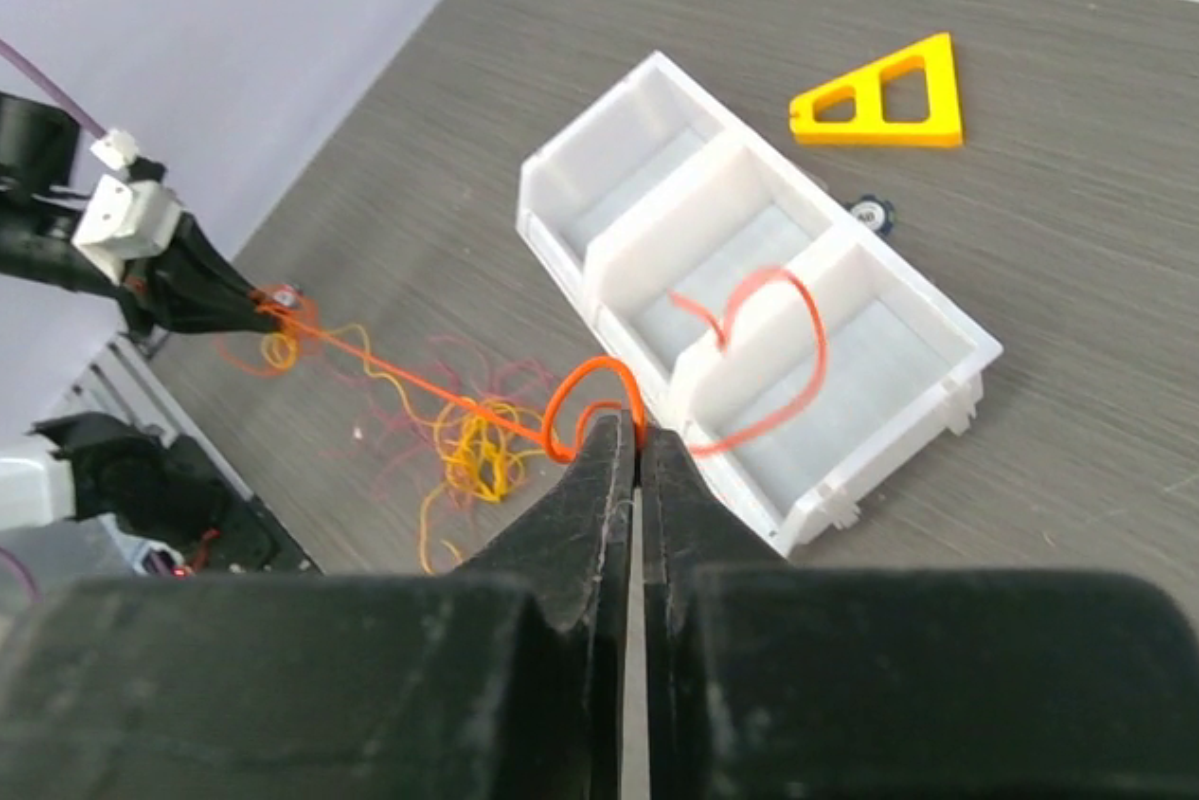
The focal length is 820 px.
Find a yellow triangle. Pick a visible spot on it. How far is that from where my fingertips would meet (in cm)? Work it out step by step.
Where the fingertips would meet: pixel (639, 440), depth ≈ 14.9 cm
Yellow triangle: pixel (872, 133), depth ≈ 60.9 cm
Forward = object depth − fingertip depth = 60.9 − 14.9 = 46.0 cm
Right of the fingertips ≈ 16.4 cm
Down from the fingertips ≈ -17.6 cm
Total distance = √(forward² + right² + down²) = √(46.0² + 16.4² + (-17.6)²) = 51.9 cm
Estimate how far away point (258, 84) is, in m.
0.91
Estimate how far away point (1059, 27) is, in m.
0.60
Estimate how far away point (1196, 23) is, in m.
0.56
